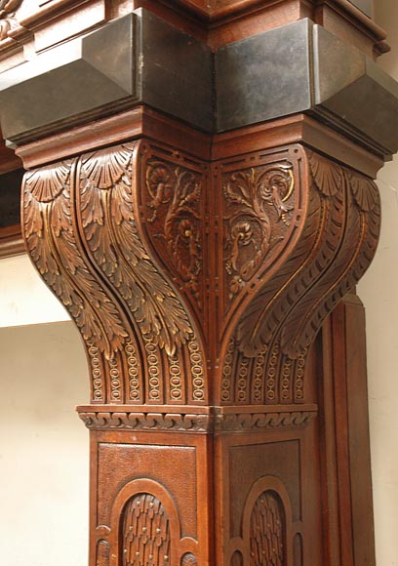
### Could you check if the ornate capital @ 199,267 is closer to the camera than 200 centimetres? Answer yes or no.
yes

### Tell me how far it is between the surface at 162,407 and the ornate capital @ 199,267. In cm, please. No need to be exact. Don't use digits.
twenty-two centimetres

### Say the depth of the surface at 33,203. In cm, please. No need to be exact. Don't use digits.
one hundred seventy-one centimetres

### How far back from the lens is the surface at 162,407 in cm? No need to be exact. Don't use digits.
one hundred sixty-six centimetres

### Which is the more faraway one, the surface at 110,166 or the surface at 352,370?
the surface at 352,370

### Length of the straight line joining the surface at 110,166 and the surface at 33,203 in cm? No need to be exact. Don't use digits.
eighteen centimetres

